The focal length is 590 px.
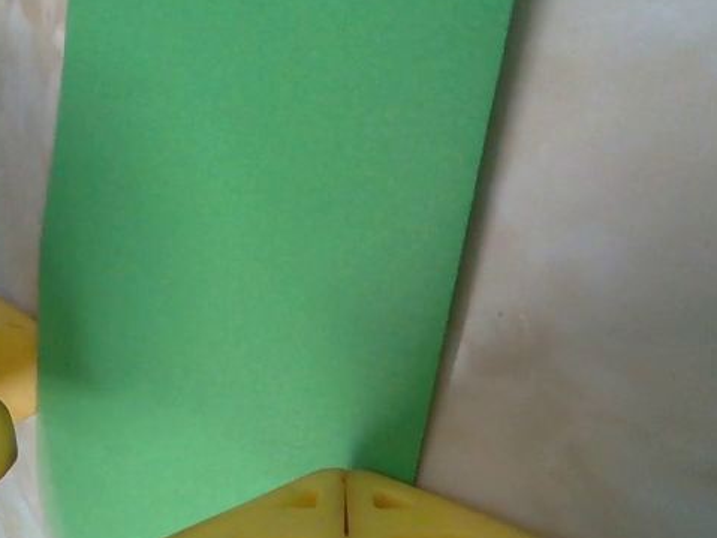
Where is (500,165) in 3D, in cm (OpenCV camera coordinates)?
(1.7, -1.2, 7.1)

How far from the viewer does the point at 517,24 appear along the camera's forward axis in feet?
0.222

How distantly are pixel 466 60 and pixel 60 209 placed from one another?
10.9 cm

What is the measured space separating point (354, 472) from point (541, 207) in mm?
48

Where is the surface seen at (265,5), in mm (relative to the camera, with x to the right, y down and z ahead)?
(-14, -40, 90)

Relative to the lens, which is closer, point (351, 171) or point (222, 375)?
point (351, 171)

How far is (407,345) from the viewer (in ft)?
0.275

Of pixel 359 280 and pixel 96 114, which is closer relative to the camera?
pixel 359 280

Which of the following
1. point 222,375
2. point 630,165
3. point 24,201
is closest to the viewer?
point 630,165

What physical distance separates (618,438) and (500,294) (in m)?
0.021

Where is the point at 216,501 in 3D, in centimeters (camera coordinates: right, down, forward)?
(-2.9, 4.7, 11.8)

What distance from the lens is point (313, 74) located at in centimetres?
8.6

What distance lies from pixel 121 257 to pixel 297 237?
5.3cm

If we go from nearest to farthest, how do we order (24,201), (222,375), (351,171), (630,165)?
1. (630,165)
2. (351,171)
3. (222,375)
4. (24,201)

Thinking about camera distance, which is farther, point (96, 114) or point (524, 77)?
point (96, 114)

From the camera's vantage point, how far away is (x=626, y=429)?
0.067 m

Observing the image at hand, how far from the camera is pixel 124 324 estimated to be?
12.9 centimetres

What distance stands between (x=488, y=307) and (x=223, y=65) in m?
0.059

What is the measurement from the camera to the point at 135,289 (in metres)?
0.124

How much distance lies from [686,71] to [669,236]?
0.64 inches

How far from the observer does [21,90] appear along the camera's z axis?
0.142m

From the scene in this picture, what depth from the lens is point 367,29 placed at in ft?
0.261

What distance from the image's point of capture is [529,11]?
0.218 feet
